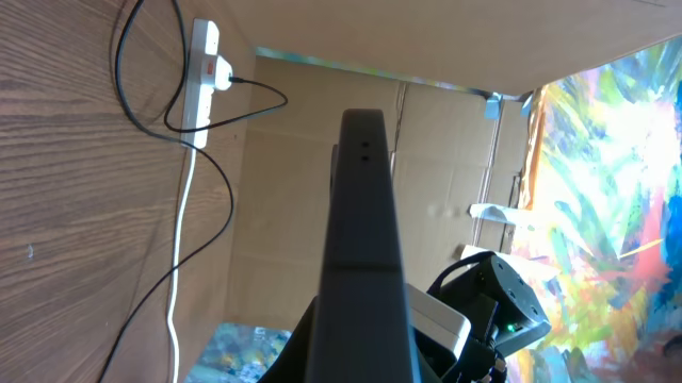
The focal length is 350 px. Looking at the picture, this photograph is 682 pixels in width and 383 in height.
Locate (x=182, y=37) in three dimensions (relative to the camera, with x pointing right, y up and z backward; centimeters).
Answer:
(-24.1, 23.3, -51.9)

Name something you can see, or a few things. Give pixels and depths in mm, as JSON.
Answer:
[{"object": "brightly painted multicolour sheet", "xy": [607, 182], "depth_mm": 1080}]

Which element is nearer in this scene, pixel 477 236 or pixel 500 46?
pixel 500 46

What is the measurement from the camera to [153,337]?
1.822 ft

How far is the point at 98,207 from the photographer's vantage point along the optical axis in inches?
14.68

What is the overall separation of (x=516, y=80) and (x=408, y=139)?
31.8cm

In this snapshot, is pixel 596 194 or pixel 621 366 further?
pixel 621 366

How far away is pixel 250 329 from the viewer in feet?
3.494

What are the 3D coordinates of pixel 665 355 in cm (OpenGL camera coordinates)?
(108.3, -55.0, -115.1)

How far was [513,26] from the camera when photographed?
1.923ft

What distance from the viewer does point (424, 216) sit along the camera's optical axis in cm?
105.6

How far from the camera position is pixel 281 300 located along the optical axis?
1058 millimetres

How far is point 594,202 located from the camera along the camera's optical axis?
1086 mm

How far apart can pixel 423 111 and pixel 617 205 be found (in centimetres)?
70.0

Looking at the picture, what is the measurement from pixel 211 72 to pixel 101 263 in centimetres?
31.8

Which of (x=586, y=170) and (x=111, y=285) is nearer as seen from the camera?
(x=111, y=285)

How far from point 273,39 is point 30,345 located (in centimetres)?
78.2

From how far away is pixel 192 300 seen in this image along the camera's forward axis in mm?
725
